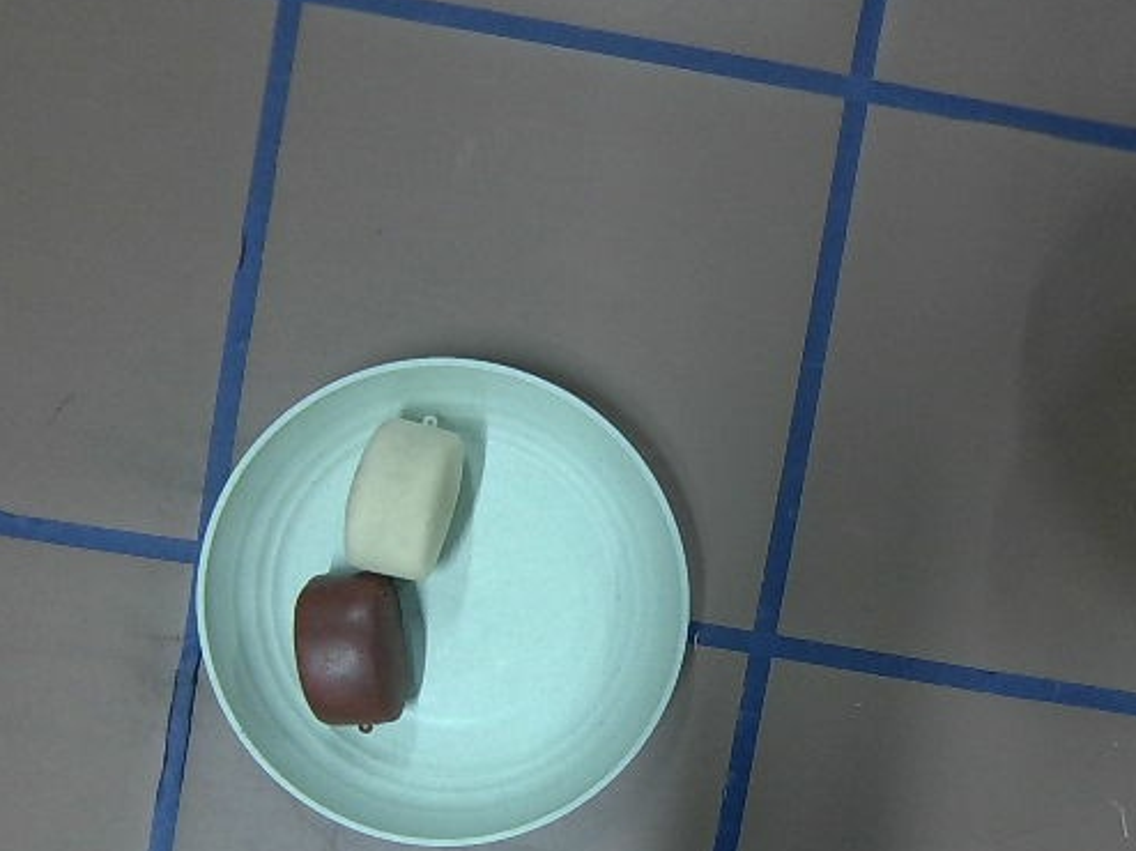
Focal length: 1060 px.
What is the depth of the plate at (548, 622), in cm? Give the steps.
True size ≈ 20.3 cm
Edge pixels: (270, 774), (615, 429)
Size in pixels = √((615 − 270)² + (774 − 429)²) = 488 px
Distance = focal length × true size ÷ size in pixels = 1060 × 20.3 ÷ 488 = 44.1 cm
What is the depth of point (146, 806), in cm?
46.6
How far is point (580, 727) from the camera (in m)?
0.461
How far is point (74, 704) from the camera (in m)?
0.464
